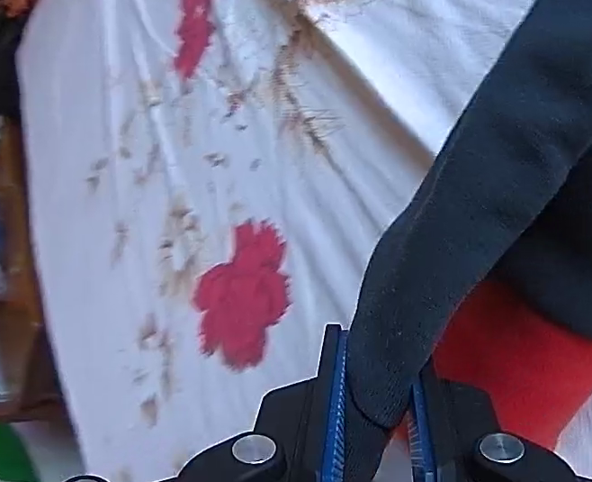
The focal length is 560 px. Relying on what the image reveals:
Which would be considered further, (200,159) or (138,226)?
(138,226)

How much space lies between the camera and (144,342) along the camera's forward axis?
0.454m

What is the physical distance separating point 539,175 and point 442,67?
6.00 inches

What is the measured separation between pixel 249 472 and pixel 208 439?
0.320 metres

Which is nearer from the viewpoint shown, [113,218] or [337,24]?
[337,24]

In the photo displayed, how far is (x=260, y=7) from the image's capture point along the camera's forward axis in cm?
36.6

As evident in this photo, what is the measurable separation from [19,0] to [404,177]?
1130mm

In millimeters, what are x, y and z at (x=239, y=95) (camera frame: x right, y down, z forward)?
(-40, -99, 373)

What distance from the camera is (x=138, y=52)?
537 mm

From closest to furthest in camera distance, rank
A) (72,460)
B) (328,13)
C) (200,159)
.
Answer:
1. (328,13)
2. (200,159)
3. (72,460)

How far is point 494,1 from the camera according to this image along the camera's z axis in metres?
0.225

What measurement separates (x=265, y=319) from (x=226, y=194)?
3.69 inches

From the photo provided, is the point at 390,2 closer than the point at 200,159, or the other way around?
the point at 390,2

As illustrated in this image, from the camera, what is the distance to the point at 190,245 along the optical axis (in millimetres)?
405

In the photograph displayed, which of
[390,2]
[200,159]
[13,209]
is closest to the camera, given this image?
[390,2]

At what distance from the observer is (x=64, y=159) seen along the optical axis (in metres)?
0.695

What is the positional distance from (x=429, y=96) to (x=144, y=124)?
323 mm

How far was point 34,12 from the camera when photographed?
3.420 feet

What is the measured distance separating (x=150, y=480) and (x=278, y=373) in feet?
0.705

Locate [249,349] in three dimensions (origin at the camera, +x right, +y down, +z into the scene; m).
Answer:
(-0.030, 0.067, 0.340)

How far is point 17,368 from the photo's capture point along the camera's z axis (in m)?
1.022

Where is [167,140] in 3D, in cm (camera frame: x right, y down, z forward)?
(-10.8, -8.2, 45.1)

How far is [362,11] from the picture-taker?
0.941ft
